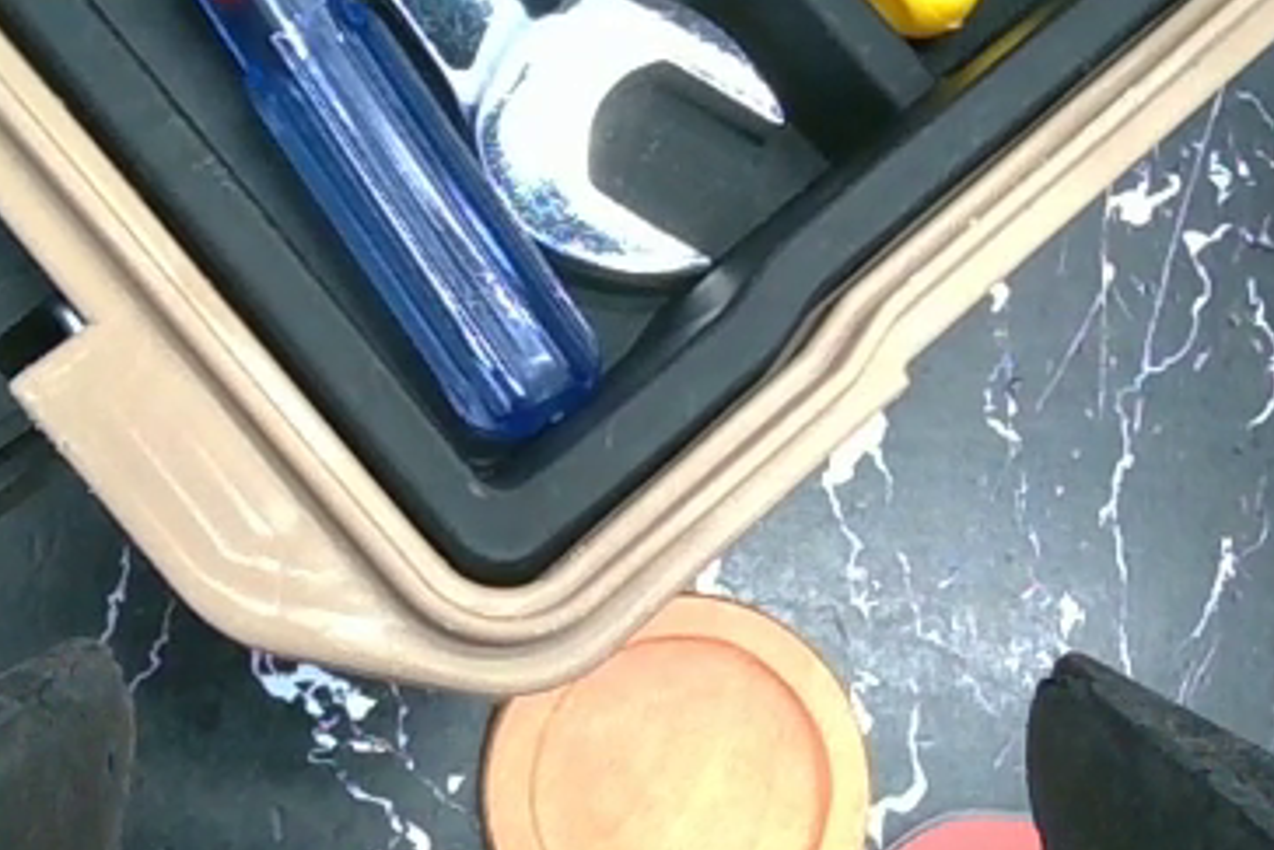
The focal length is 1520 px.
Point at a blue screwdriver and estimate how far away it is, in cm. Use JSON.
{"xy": [488, 313], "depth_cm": 21.8}
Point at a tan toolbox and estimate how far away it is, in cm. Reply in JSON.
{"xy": [218, 452], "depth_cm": 17.8}
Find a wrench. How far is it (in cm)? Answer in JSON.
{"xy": [537, 68], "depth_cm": 23.5}
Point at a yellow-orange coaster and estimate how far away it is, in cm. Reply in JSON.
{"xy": [673, 774], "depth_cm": 34.8}
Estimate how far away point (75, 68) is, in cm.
18.4
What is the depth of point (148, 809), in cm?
33.6
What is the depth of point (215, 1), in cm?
22.6
